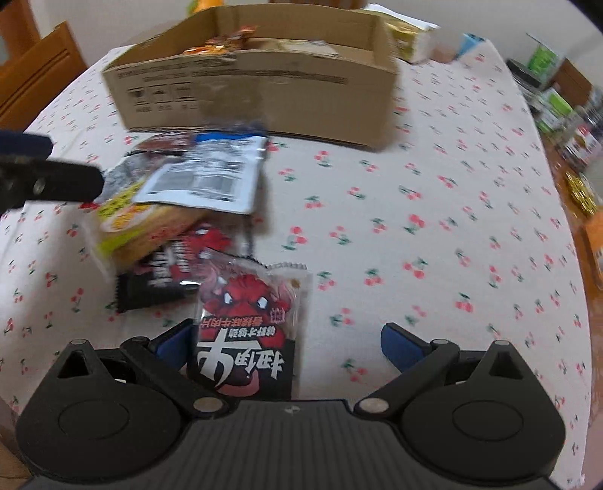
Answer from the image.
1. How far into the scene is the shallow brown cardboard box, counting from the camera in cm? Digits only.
17.9
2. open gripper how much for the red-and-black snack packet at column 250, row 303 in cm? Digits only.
4.8
